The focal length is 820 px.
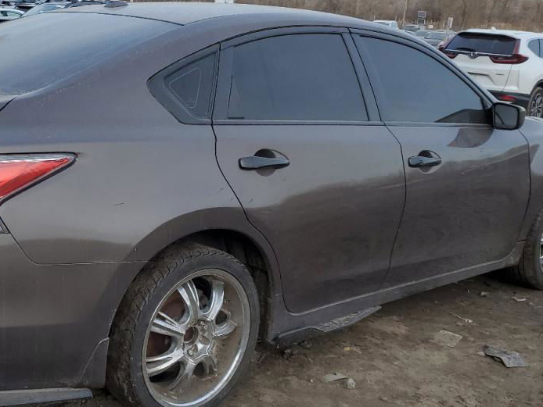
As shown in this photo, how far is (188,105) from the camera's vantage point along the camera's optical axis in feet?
10.2

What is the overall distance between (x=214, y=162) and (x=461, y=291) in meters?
2.73

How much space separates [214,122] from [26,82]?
72 centimetres

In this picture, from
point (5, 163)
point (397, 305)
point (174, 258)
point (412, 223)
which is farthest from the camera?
point (397, 305)

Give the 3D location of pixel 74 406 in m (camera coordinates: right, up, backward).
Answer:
(-0.79, -0.82, -3.25)

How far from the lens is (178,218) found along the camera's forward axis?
114 inches

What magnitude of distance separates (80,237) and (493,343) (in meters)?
2.67

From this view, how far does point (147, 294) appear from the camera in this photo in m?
2.87

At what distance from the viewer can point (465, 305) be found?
506cm

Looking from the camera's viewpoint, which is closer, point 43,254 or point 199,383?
point 43,254

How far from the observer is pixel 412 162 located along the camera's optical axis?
397cm

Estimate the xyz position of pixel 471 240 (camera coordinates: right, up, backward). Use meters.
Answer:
(1.06, -0.20, -4.54)

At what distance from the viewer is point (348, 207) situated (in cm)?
361

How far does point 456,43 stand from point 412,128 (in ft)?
39.3

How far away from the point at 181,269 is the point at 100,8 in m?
1.52

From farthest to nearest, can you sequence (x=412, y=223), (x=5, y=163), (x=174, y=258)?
1. (x=412, y=223)
2. (x=174, y=258)
3. (x=5, y=163)

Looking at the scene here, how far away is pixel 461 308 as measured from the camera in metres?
4.99

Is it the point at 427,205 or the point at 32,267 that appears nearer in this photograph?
the point at 32,267

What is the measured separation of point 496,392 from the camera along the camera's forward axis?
3903 mm

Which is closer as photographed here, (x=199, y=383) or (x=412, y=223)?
(x=199, y=383)

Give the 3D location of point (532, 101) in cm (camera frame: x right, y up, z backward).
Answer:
(462, 181, -1540)

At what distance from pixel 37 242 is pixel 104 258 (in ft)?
0.81

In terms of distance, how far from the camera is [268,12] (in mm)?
3658
